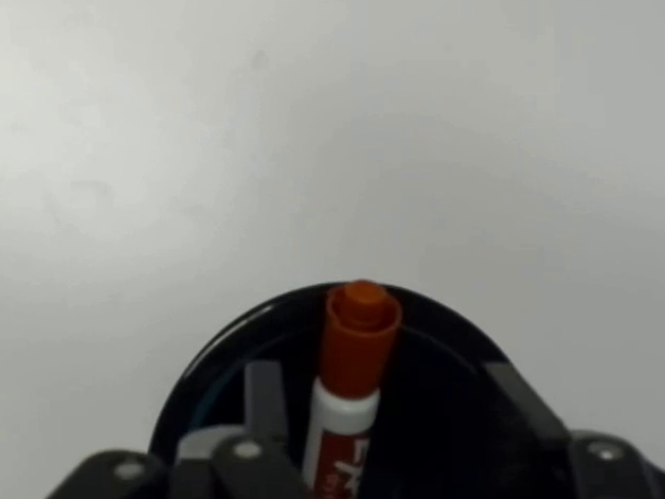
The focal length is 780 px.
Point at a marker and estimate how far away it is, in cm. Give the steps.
Pixel: (361, 305)
Endpoints: (314, 386), (379, 396)
Apparent size = √((379 − 314)² + (396 − 386)²) = 66 px
Actual size ≈ 1.6 cm
Depth = focal length × actual size ÷ apparent size = 780 × 1.6 ÷ 66 = 18.9 cm
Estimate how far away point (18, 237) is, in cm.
27.4
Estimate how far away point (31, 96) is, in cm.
28.1
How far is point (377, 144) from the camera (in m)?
0.296
